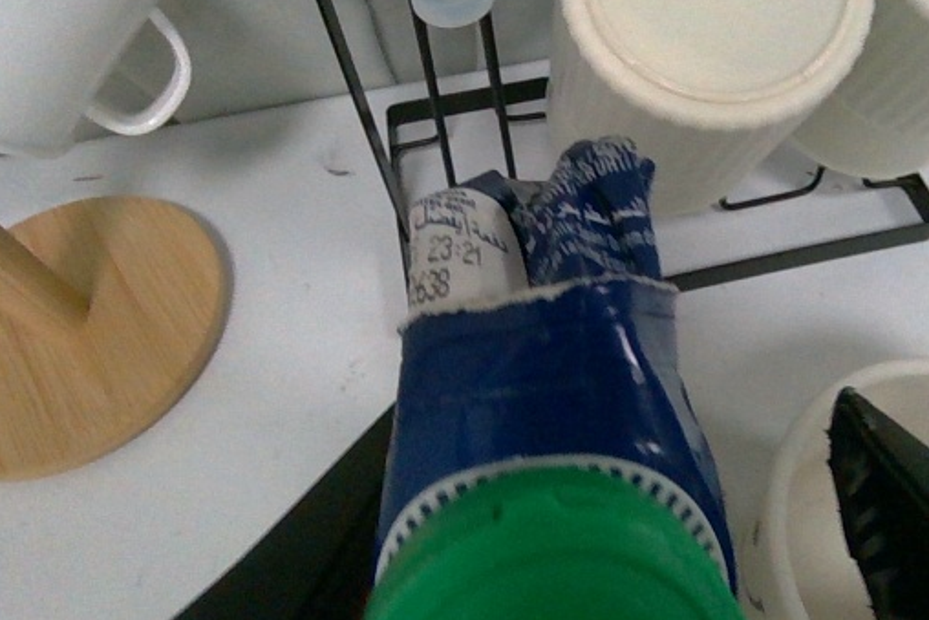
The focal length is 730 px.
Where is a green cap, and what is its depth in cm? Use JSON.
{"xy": [556, 567], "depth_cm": 5.0}
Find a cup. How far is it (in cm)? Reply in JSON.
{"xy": [715, 8], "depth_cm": 16.6}
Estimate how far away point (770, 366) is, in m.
0.283
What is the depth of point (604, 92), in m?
0.170
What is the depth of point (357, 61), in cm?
35.1
